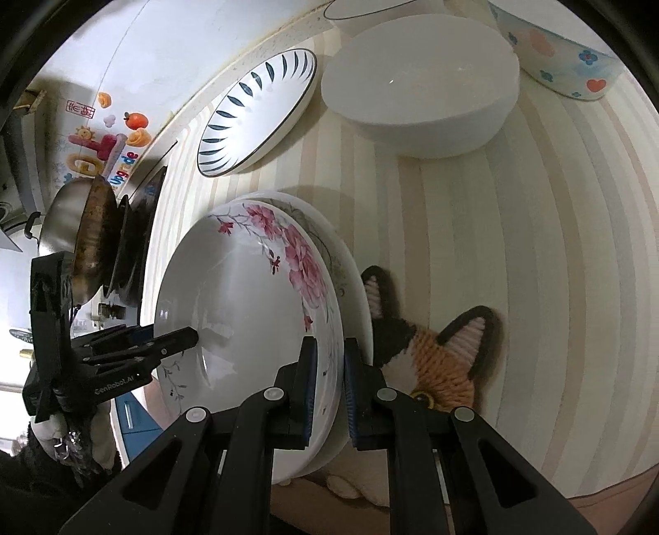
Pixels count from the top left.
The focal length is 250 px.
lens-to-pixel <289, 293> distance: 6 in
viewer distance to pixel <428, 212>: 6 in
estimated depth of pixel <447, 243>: 5 in
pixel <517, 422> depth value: 4 in
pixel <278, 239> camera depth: 6 in
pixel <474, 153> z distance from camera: 5 in
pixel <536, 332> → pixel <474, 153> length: 4 in
